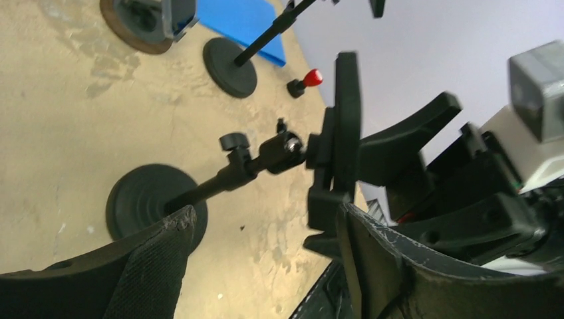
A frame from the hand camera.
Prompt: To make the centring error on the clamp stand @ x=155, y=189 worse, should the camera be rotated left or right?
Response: Right.

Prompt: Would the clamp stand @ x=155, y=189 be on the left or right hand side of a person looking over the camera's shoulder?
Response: Left.

